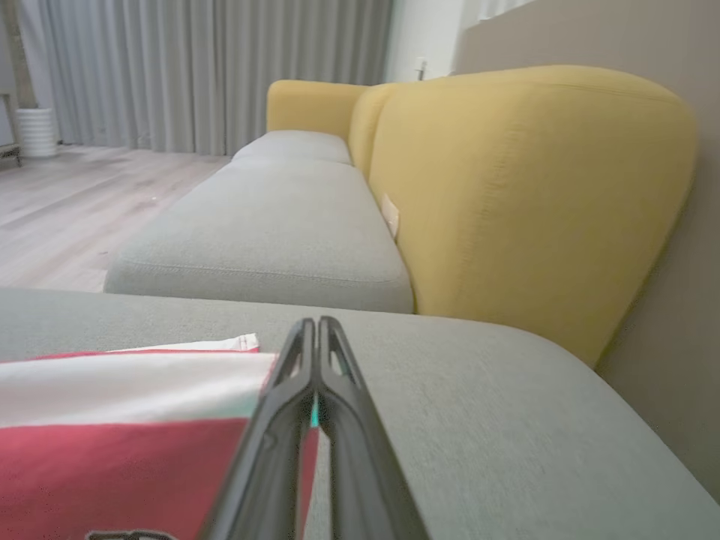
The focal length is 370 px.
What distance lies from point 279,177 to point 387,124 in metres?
0.454

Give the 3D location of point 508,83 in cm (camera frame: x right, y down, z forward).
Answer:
(20.9, -26.4, 57.1)

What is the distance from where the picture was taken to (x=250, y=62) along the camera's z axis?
336.3 cm

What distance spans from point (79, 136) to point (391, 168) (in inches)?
149.10

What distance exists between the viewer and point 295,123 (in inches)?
108.89

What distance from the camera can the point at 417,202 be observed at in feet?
2.658

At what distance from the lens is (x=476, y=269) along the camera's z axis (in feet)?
1.931

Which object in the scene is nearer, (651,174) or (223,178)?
(651,174)

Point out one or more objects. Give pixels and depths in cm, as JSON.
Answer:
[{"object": "yellow back cushion", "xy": [529, 187], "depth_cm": 53.1}]

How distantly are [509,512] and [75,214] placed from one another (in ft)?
7.078

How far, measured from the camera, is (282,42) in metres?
3.338

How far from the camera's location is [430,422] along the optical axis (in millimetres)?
306

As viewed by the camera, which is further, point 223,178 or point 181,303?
point 223,178

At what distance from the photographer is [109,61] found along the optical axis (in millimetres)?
3193

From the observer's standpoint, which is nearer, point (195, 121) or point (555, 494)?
point (555, 494)

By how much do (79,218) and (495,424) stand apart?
6.647 feet

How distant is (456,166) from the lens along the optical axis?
24.77 inches

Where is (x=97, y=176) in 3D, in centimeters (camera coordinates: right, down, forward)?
(-182.6, -66.3, 240.8)
